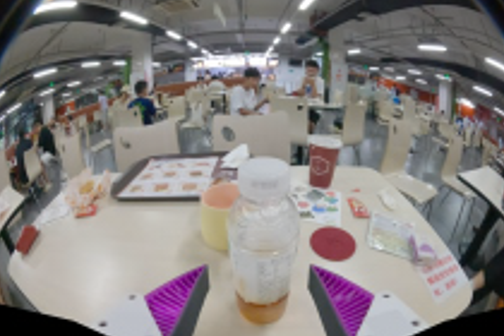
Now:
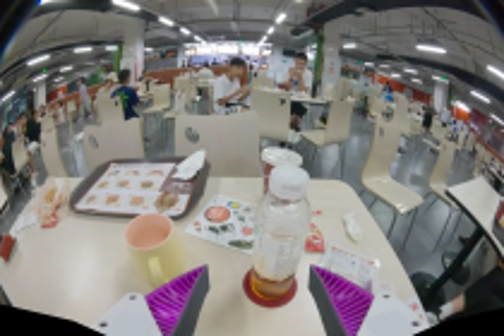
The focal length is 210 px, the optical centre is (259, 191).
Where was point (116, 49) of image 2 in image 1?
[124, 64]
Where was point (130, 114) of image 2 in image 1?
[148, 124]
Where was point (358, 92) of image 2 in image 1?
[367, 97]
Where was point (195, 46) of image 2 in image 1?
[202, 60]
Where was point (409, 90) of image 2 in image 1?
[414, 91]
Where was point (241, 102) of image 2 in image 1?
[257, 110]
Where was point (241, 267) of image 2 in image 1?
[305, 231]
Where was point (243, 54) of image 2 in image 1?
[250, 65]
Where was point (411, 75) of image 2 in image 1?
[415, 76]
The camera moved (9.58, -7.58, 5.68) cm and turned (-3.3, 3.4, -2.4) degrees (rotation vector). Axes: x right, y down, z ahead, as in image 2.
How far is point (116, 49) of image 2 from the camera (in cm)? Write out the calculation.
Match in image 1: (124, 64)
Lens distortion: too large to triangulate
Depth by eye ≈ 471.3 cm
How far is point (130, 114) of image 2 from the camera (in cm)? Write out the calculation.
Match in image 1: (148, 124)
Lens distortion: too large to triangulate
Depth by eye ≈ 202.3 cm
